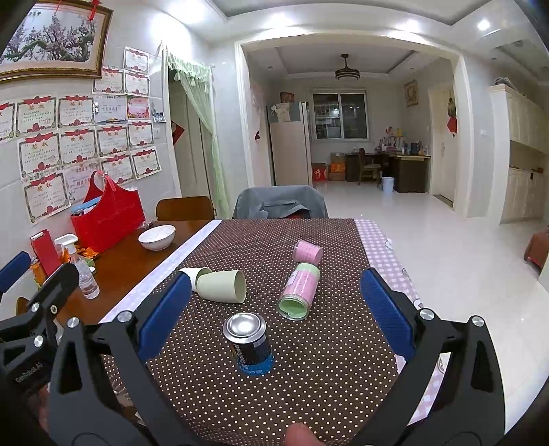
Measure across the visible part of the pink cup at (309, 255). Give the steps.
Actual span ≈ 8.1 cm
Edges: (293, 249), (320, 259)
Span in pixels = √((320 - 293)² + (259 - 249)²) = 29 px
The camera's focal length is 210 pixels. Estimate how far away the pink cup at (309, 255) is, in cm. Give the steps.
Depth = focal length · actual span / span in pixels = 210 · 8.1 / 29 = 58.7 cm
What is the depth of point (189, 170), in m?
2.477
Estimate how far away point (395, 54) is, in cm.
251.0
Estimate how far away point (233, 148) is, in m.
2.482
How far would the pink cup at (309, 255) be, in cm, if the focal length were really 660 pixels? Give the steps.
Depth = focal length · actual span / span in pixels = 660 · 8.1 / 29 = 184.3 cm
